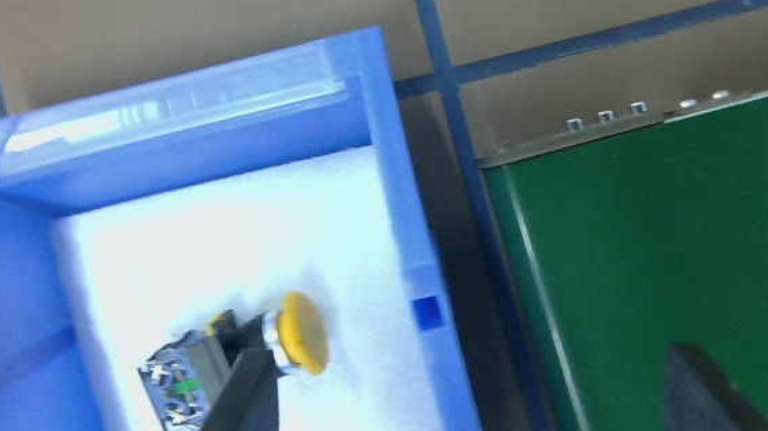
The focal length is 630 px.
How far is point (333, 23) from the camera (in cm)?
33.9
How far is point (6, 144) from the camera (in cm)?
28.2
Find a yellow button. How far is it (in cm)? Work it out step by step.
Location: (300, 323)
Endpoints: (295, 291), (308, 371)
Size in pixels = √((308 − 295)² + (371 − 291)²) = 81 px
True size ≈ 3.5 cm
Distance from the camera = focal length × true size / size in pixels = 630 × 3.5 / 81 = 27.2 cm
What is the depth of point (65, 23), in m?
0.339
